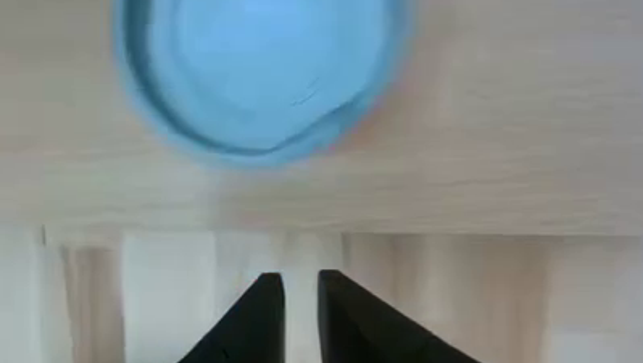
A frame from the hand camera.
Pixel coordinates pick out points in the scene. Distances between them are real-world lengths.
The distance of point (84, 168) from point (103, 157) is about 0.3 in.
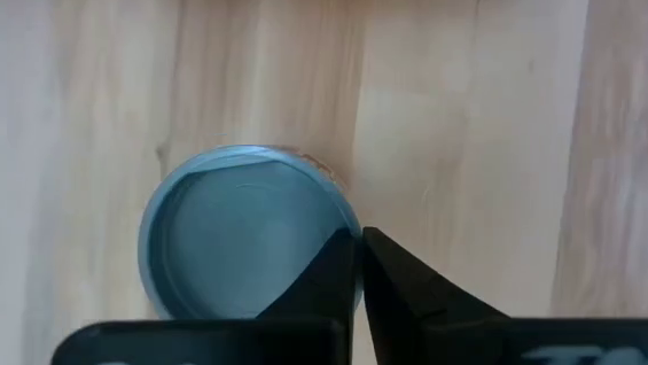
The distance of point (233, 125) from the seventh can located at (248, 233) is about 2.2 in.
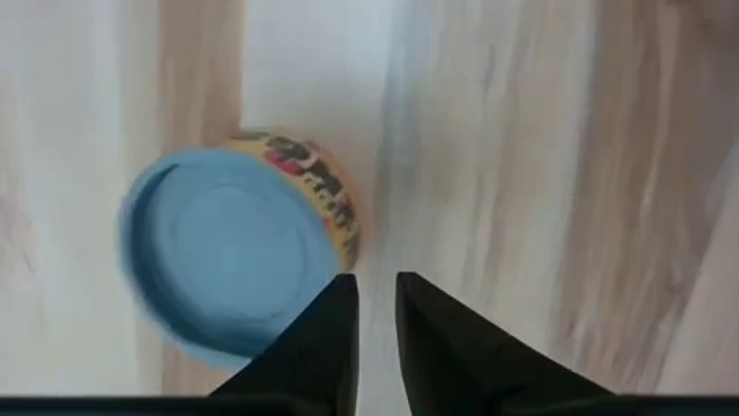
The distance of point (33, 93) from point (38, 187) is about 1.4 in.
